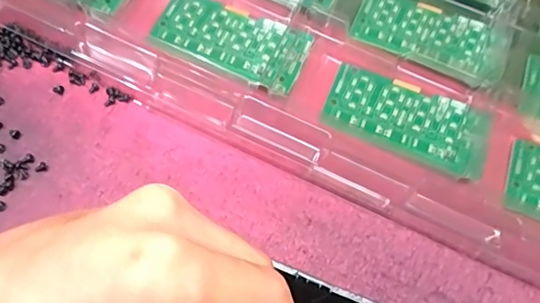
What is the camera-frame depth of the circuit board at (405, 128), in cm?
28.0
